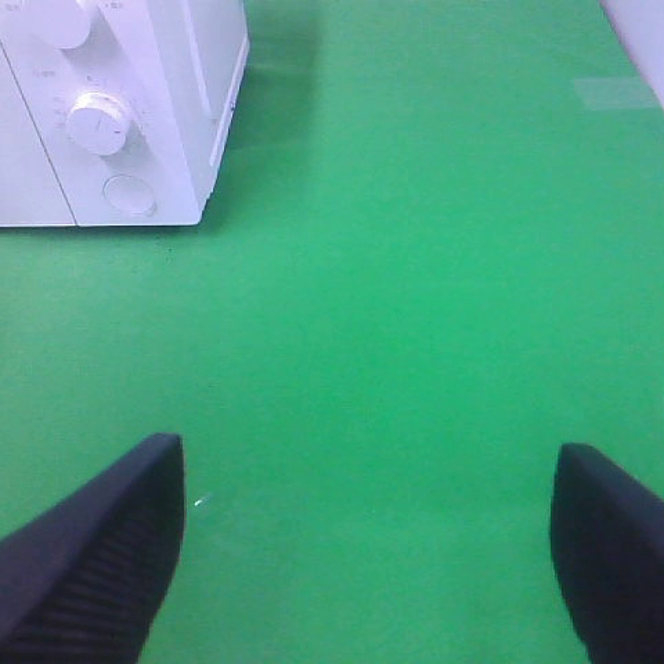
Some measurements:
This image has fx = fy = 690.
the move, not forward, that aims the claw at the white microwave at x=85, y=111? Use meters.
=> Approximately 0.172 m to the left and 0.031 m up.
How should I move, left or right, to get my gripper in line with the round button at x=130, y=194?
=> Left!
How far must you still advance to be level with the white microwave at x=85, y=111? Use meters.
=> 0.348 m forward.
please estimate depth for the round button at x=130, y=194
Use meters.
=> Approximately 0.493 m.
